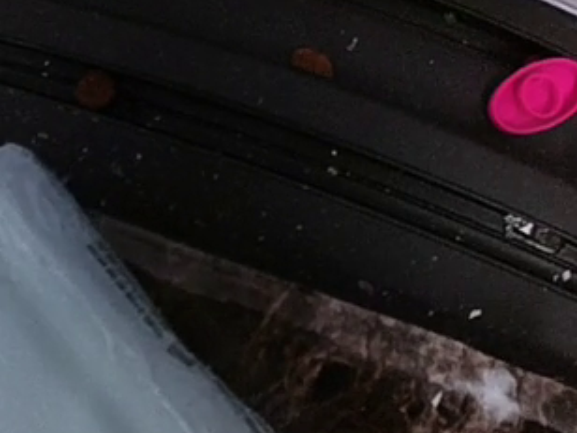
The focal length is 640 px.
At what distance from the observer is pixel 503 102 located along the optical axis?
13.3 cm

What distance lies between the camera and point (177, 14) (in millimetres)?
136

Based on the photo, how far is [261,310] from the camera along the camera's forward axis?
0.10 m

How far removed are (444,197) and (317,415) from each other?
0.04 meters

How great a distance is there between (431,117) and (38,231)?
0.293 ft

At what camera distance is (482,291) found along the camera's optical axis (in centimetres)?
11.0

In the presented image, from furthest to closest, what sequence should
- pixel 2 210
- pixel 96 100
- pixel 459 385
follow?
pixel 96 100
pixel 459 385
pixel 2 210

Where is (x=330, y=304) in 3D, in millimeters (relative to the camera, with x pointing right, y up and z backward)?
(6, -13, -96)

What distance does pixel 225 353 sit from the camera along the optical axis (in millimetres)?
96

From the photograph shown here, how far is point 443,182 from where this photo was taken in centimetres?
10.9

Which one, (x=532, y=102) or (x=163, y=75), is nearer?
(x=163, y=75)

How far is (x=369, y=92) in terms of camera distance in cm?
13.5

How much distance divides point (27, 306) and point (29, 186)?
1.5 cm

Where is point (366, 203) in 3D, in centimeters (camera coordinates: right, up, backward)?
(1.4, 0.2, -11.7)

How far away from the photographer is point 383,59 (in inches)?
5.37

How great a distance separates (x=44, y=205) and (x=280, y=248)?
47 mm

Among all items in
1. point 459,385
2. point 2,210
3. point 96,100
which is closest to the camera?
point 2,210

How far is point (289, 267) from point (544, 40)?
78 mm

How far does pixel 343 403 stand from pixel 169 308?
3.0 centimetres

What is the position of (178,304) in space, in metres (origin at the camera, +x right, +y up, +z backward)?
(-0.017, -0.013, -0.096)

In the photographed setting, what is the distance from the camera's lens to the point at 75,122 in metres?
0.11

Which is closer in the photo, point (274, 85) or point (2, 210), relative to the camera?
point (2, 210)
